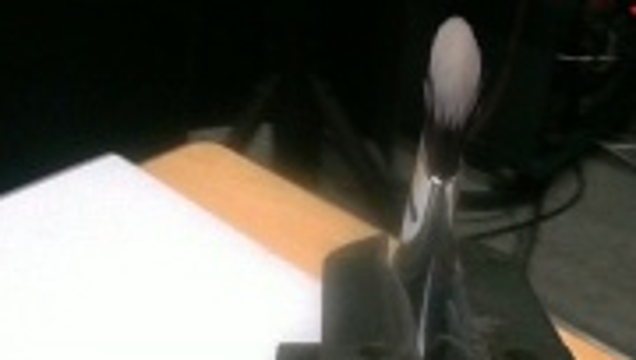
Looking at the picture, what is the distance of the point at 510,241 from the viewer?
1702 mm

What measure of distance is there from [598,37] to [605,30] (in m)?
0.033

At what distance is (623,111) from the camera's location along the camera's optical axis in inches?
81.77

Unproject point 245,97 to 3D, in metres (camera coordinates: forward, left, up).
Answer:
(1.755, 0.160, 0.181)

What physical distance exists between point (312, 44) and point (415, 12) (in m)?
0.225

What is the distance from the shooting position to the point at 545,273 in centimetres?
161.1

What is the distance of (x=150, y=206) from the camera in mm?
599

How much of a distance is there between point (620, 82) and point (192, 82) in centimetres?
112.0

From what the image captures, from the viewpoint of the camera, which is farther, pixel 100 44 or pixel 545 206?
pixel 545 206

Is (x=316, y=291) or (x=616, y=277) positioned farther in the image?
(x=616, y=277)

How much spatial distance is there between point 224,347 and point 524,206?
1467mm

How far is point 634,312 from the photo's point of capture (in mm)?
1495

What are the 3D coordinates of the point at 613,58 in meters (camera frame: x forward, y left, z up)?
(1.920, -0.729, 0.298)

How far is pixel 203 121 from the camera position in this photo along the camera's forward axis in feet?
5.393

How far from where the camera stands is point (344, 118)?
5.526 ft

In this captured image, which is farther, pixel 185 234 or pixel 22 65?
pixel 22 65

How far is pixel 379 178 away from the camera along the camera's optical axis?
1671 millimetres

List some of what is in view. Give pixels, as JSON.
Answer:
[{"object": "stick", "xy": [446, 79]}]
